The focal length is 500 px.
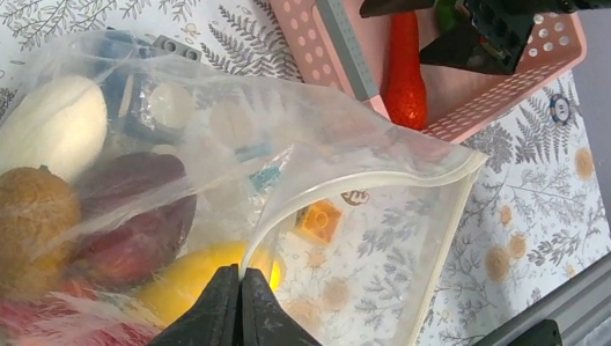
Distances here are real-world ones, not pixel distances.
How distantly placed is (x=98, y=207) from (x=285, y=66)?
0.222m

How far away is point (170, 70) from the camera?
328 millimetres

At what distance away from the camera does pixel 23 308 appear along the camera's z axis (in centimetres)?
22.9

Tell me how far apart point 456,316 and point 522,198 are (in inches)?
6.72

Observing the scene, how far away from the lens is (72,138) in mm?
275

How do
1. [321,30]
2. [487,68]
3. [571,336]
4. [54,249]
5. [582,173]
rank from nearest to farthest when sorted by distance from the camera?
[54,249]
[321,30]
[487,68]
[571,336]
[582,173]

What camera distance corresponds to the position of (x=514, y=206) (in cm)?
58.9

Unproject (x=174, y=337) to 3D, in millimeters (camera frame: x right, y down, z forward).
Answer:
(-24, 30, 86)

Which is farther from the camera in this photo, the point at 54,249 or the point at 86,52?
the point at 86,52

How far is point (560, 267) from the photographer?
62.7cm

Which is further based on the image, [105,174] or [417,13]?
[417,13]

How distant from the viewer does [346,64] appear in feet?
1.220

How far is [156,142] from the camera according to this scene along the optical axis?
31.2 centimetres

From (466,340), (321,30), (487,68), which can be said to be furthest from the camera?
(466,340)

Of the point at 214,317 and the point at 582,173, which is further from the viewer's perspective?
the point at 582,173

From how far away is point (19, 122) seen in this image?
0.268m

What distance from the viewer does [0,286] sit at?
229 millimetres

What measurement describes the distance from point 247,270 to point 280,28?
1.083 ft

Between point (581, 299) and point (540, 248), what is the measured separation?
0.328ft

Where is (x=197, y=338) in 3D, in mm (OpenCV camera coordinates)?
(-19, 30, 85)

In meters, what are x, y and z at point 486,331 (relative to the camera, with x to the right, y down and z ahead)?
(0.190, 0.169, 0.539)

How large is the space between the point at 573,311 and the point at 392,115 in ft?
1.200

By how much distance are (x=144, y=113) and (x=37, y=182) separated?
0.293 ft
